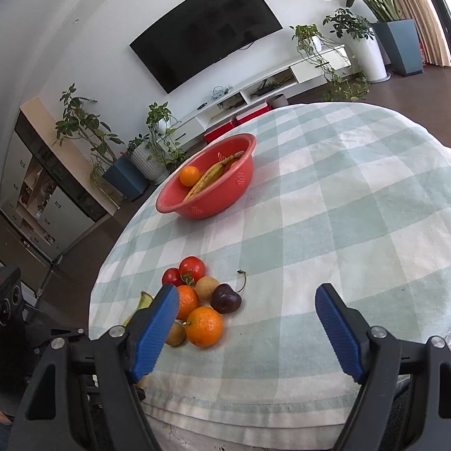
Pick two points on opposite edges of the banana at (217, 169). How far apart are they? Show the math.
Physical size ~ 12.4 cm
Edges: (184, 198), (239, 151)
Size in the image = sqrt((239 - 184)**2 + (198 - 151)**2) = 72 px
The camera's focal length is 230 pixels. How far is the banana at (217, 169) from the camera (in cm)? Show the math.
Distance from the camera = focal length * physical size / size in the image = 230 * 12.4 / 72 = 39.6 cm
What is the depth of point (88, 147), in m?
2.442
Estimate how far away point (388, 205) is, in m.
0.188
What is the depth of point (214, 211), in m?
0.326
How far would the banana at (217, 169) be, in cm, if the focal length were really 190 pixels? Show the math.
Distance from the camera = focal length * physical size / size in the image = 190 * 12.4 / 72 = 32.7 cm
